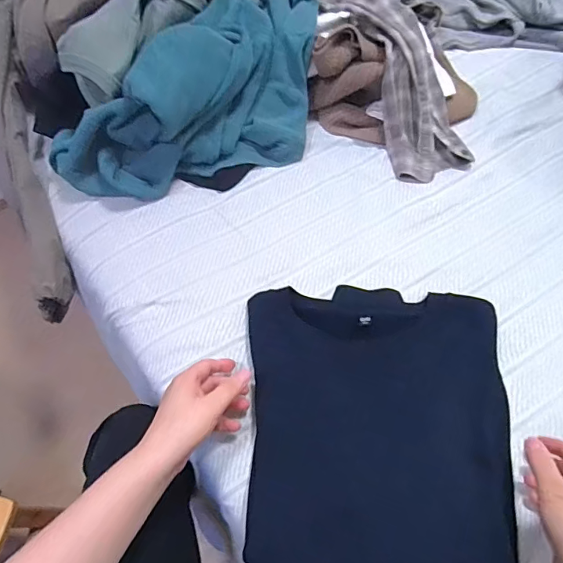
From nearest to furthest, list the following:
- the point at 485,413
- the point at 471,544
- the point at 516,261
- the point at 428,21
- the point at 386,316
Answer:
the point at 471,544 < the point at 485,413 < the point at 386,316 < the point at 516,261 < the point at 428,21

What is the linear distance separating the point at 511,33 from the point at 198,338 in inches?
31.19

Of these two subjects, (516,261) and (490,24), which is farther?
(490,24)

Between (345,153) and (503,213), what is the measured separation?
250 mm

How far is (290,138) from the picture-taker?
71.7cm

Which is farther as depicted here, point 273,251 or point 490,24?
point 490,24

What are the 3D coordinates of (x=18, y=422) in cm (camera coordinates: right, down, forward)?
(-66.3, 35.8, 111.2)

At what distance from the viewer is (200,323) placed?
59.6 cm

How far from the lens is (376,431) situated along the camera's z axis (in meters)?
0.491

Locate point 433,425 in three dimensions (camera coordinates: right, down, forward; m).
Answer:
(0.162, 0.154, 0.483)

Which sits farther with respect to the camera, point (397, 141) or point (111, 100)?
point (397, 141)

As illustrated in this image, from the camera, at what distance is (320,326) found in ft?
1.837

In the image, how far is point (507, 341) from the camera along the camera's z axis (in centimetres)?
57.9

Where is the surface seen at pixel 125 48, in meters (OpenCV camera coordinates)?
(-0.203, -0.300, 0.608)

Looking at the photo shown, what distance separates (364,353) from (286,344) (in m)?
0.093

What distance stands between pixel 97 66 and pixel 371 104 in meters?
0.398

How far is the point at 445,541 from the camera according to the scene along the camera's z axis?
0.440 meters

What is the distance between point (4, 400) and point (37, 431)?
0.373 ft

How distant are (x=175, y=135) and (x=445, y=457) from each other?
0.527 metres

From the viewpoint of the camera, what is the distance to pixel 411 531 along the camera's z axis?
44.7 centimetres

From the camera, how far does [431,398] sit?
498 mm

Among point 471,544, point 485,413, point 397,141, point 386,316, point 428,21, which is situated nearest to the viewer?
point 471,544

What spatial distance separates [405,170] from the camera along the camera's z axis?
70.3 centimetres
